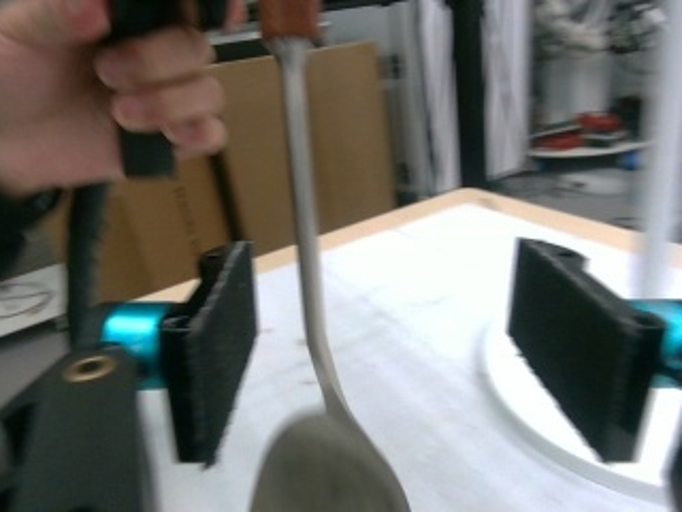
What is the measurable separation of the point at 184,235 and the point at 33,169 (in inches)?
58.05

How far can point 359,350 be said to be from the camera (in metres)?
0.402

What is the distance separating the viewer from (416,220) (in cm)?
65.6

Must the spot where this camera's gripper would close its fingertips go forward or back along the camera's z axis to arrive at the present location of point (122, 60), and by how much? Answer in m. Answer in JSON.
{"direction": "forward", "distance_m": 0.079}

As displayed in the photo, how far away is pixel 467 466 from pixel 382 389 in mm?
90

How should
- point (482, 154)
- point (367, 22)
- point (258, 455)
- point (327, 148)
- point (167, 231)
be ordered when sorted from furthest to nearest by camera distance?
point (367, 22) → point (327, 148) → point (167, 231) → point (482, 154) → point (258, 455)

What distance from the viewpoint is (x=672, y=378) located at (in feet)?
0.238

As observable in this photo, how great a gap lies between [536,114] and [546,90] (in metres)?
0.168

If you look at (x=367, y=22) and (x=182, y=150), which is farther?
(x=367, y=22)

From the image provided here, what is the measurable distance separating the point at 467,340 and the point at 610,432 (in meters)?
0.323

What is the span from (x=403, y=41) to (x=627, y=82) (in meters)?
1.874

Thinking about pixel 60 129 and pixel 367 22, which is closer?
pixel 60 129

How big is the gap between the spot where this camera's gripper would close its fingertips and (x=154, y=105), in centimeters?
14.7

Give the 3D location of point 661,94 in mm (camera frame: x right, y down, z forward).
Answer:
(170, -85, 245)

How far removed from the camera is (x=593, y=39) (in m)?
2.538

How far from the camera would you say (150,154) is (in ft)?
0.727

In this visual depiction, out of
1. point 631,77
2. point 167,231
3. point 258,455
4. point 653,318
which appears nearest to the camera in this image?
point 653,318

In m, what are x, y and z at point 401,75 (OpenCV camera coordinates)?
(0.282, -0.837, 2.150)

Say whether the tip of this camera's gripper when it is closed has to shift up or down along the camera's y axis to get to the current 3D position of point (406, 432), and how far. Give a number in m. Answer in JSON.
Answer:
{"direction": "down", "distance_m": 0.111}

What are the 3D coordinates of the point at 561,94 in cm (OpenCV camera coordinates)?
(136.3, -99.6, 286.1)

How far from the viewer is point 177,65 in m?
0.198

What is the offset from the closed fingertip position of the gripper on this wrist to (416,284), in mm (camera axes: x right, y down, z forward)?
(71, 24, 375)

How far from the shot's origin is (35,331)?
2060mm

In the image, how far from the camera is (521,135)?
213.4 cm

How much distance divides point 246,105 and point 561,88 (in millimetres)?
2118

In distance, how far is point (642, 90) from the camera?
3032 millimetres

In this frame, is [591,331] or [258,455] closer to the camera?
[591,331]
